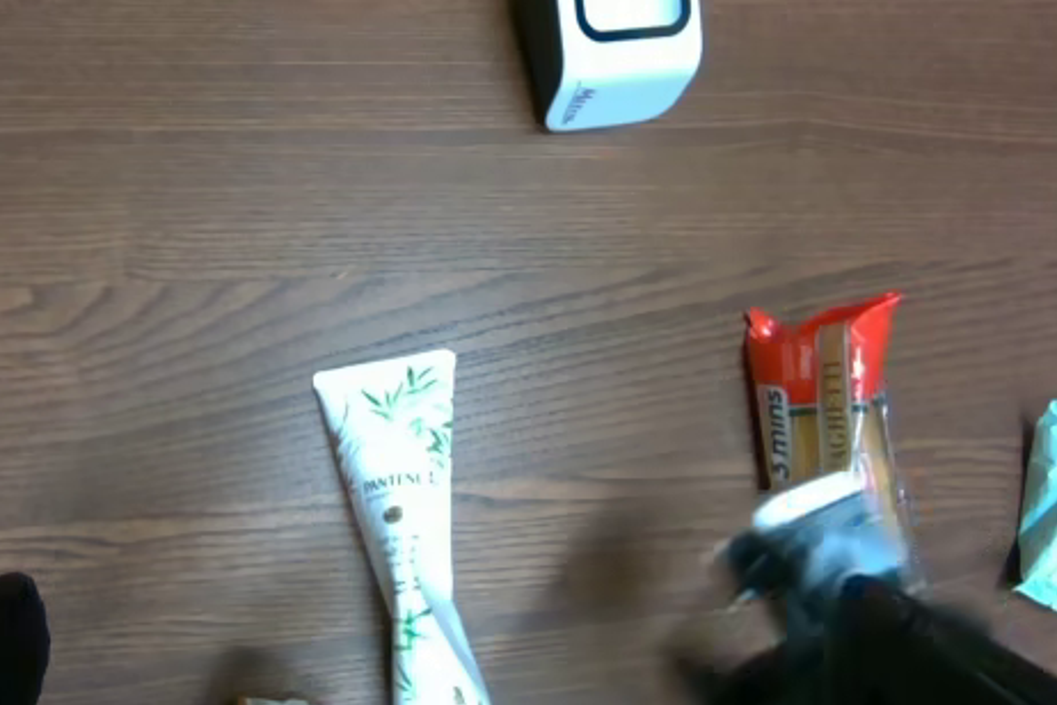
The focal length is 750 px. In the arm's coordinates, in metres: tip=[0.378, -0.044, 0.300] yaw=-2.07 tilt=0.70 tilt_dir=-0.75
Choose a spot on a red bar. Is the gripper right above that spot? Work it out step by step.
Red bar: pixel (804, 376)
Where the gripper would land: (296, 544)
Gap right in the picture ~ 0.268 m
Gap up in the picture ~ 0.093 m
Picture right, in the arm's axes = (cos(yaw), sin(yaw)) = (cos(-2.07), sin(-2.07)) = (-0.479, -0.878)
Picture up, in the arm's axes = (-sin(yaw), cos(yaw)) = (0.878, -0.479)
Move = gap right * picture right + gap up * picture up = 0.268 * (-0.479, -0.878) + 0.093 * (0.878, -0.479) = (-0.047, -0.280) m
Goal = tip + move = (0.378, -0.044) + (-0.047, -0.280) = (0.331, -0.324) m
Distance to move = sqrt((-0.047)**2 + (-0.280)**2) = 0.284 m
Lined up (within 0.02 m)? 0.284 >= 0.02, so no
